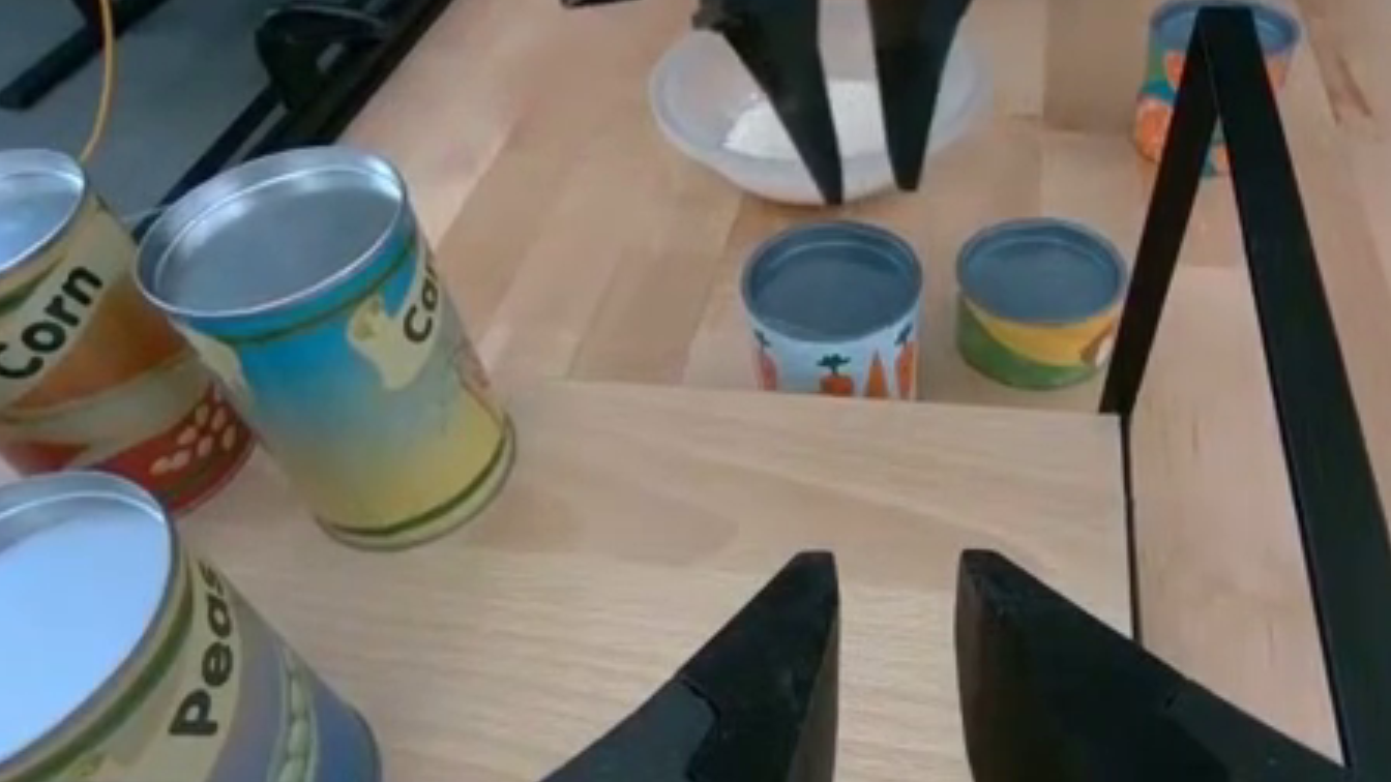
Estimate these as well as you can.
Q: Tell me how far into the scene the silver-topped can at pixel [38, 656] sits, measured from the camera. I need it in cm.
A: around 17.7 cm
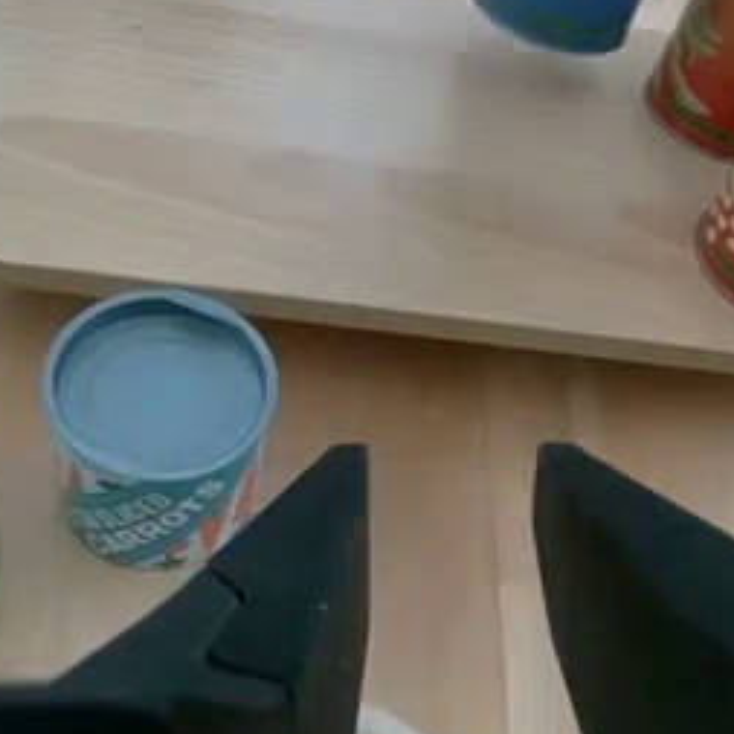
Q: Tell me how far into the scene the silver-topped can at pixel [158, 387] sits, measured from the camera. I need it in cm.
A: around 26.8 cm
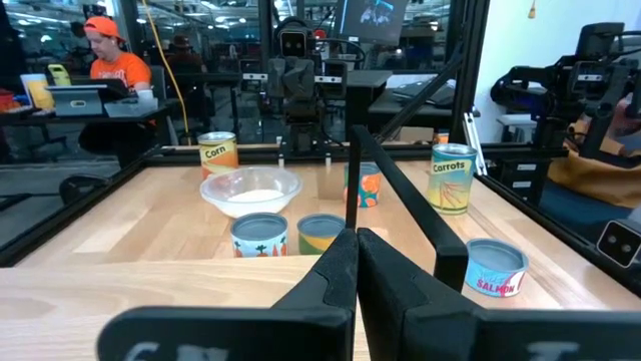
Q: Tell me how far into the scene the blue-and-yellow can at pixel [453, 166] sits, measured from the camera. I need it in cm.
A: around 48.4 cm
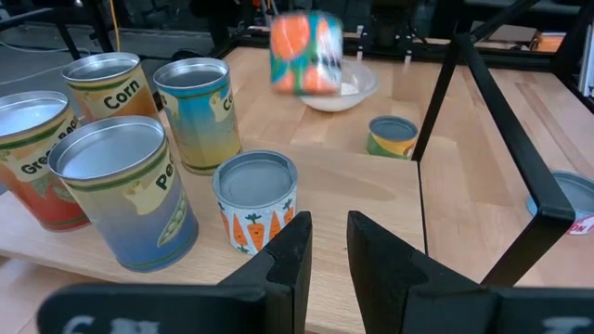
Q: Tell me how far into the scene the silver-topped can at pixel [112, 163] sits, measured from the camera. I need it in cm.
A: around 18.1 cm
